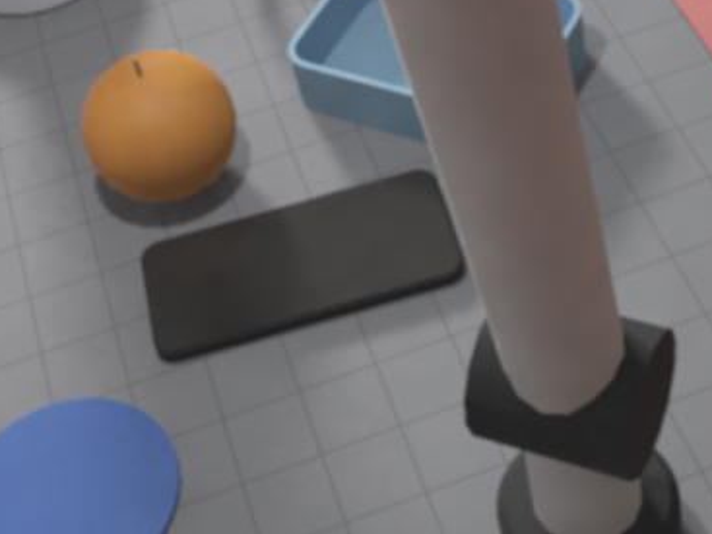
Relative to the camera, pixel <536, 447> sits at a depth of 56 cm.
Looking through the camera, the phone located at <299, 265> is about 77 cm away.
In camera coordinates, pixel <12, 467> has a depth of 73 cm.
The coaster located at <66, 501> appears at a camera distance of 72 cm.
